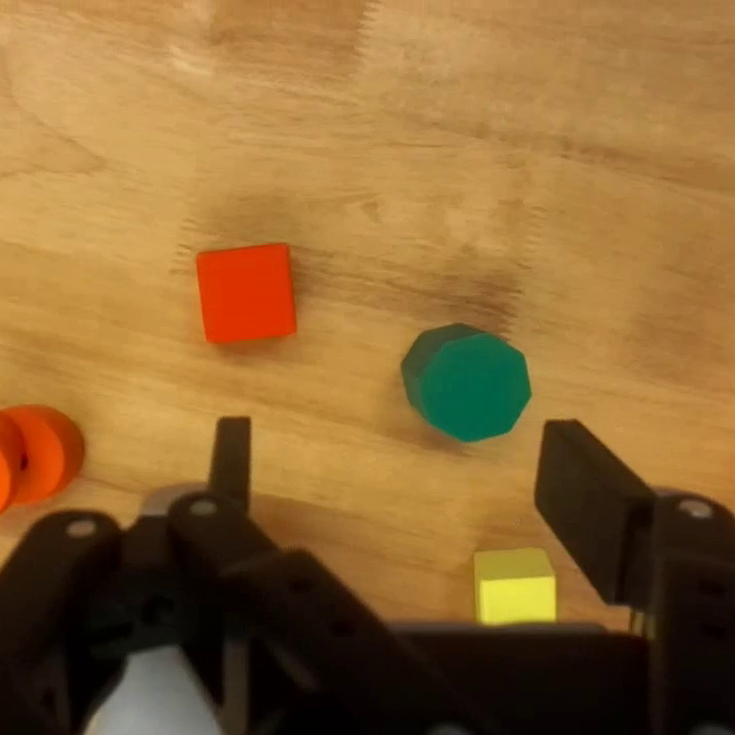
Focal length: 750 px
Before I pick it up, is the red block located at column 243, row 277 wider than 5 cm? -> No.
